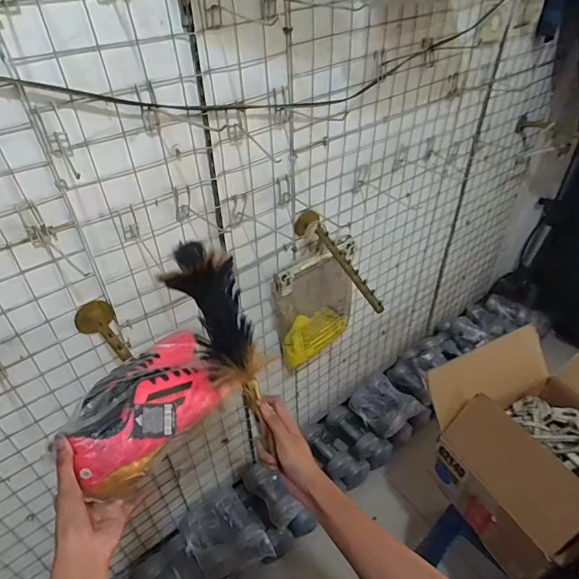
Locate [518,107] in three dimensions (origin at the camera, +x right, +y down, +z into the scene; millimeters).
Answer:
(736, -586, 1390)

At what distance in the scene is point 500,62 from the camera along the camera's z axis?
4.002 feet

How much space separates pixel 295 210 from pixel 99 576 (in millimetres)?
753

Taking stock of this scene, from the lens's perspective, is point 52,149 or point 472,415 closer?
point 52,149

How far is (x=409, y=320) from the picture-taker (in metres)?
1.695

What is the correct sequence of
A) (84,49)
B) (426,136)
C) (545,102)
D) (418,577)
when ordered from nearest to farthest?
(418,577) < (84,49) < (426,136) < (545,102)

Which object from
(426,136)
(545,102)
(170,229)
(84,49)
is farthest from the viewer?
(545,102)

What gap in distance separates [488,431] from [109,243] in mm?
799

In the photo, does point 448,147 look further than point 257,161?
Yes

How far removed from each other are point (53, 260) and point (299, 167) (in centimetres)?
51.7

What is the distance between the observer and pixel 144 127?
2.216 ft

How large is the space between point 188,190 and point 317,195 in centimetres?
34.0

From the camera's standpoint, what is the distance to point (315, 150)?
0.941 metres

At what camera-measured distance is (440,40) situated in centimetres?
101.7

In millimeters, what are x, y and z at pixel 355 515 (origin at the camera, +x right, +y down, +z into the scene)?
(78, 269, 513)

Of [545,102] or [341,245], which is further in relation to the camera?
[545,102]

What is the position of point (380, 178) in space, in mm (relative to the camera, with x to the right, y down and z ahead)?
(238, -292, 1128)

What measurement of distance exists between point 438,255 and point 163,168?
1.137 m

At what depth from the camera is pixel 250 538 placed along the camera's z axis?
51.11 inches

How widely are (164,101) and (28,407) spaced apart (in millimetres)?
602

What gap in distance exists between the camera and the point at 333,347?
4.764 feet

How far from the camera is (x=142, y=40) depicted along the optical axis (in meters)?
0.616

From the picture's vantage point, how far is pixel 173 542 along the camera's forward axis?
52.45 inches
